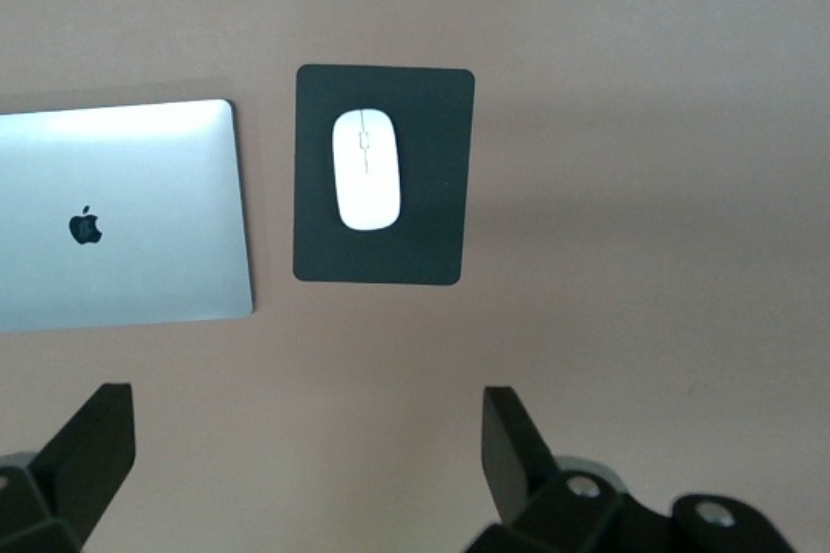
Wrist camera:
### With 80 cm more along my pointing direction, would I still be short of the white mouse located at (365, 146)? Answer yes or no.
no

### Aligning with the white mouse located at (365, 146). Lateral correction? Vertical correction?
2.8 cm right and 7.0 cm up

